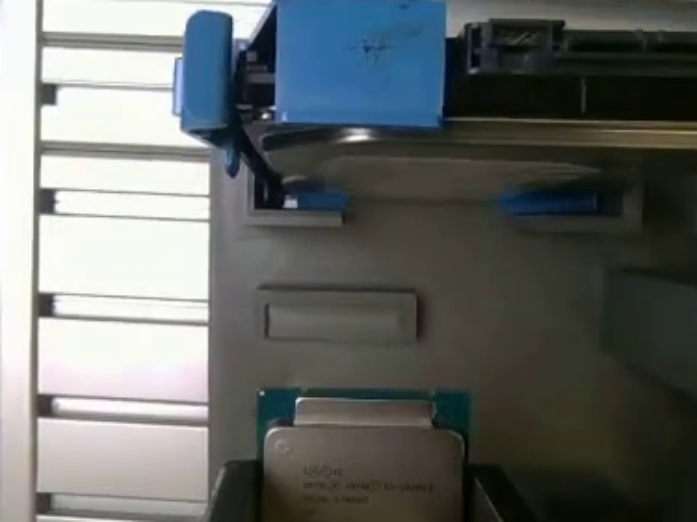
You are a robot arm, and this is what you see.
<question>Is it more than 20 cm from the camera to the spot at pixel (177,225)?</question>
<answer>yes</answer>
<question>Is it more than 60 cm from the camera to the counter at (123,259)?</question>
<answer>no</answer>
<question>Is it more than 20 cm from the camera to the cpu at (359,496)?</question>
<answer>no</answer>
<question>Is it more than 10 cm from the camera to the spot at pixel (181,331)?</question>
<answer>yes</answer>
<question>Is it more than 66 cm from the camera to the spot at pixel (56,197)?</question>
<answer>no</answer>
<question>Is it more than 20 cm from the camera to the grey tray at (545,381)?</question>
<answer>yes</answer>
